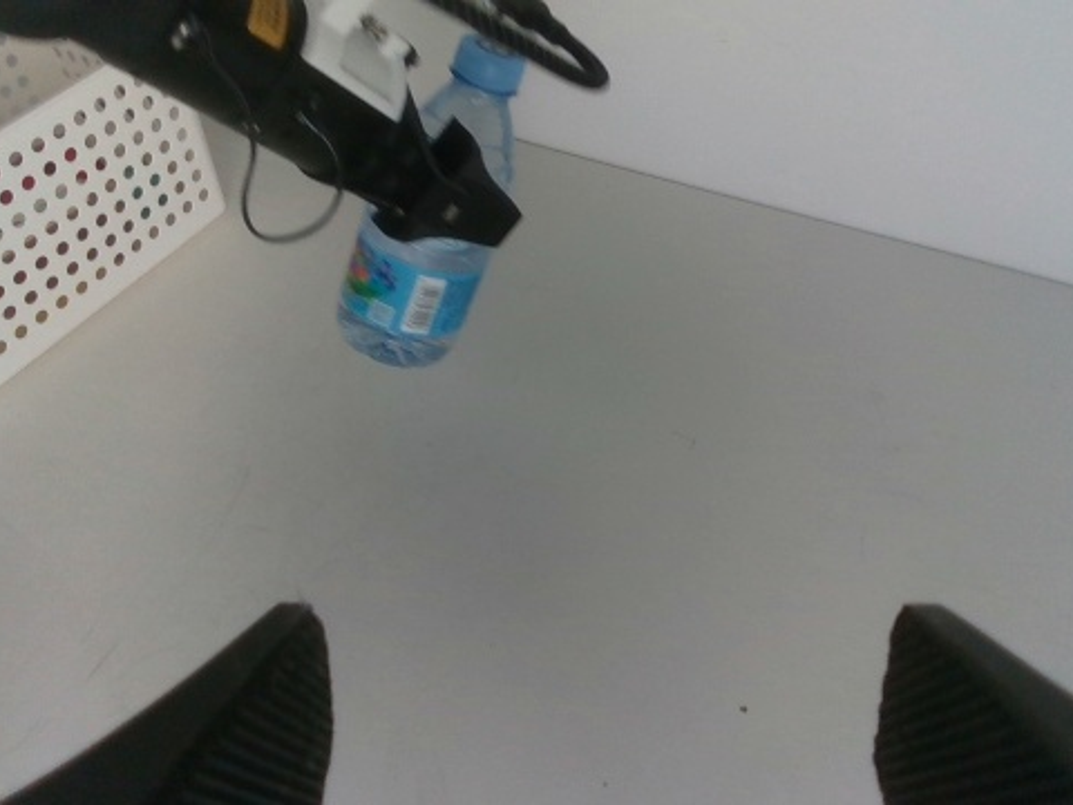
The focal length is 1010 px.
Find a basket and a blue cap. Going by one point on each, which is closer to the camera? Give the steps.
Basket: at (27, 182), depth ≈ 57.3 cm
Blue cap: at (490, 68), depth ≈ 42.7 cm
Depths: 42.7 < 57.3
Closer: blue cap
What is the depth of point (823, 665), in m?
0.46
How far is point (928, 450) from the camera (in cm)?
54.1
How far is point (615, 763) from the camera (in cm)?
43.8
